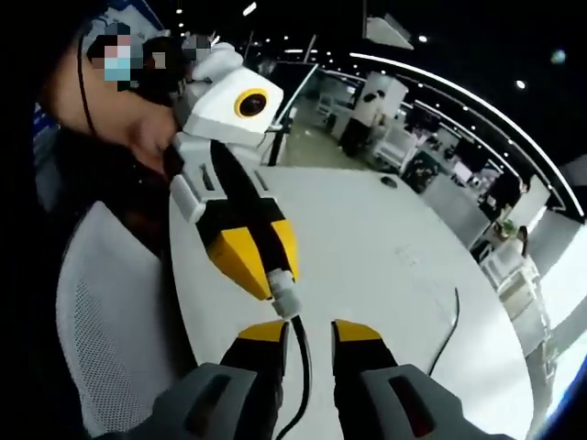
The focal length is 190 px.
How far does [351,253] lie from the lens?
466 millimetres

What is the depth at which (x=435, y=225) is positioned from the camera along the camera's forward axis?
801mm

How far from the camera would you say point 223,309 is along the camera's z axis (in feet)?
0.901

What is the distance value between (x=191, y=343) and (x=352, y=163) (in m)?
3.342

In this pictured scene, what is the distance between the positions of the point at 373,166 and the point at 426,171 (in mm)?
952

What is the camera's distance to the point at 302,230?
468 mm

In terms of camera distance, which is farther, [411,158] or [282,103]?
[411,158]

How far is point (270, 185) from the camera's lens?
0.561 metres

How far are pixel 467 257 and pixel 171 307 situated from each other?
1.170 meters

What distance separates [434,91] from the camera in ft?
10.541

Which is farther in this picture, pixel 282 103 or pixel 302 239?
pixel 282 103

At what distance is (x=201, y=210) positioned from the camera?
4.28 inches

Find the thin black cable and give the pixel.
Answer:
[305,368]

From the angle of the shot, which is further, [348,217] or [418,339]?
[348,217]

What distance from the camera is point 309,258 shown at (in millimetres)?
414

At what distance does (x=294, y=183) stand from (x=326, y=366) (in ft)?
1.695

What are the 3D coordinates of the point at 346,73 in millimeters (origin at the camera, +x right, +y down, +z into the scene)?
(1246, -4353, 4110)

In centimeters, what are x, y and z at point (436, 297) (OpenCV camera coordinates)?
(39.7, 20.7, 44.9)
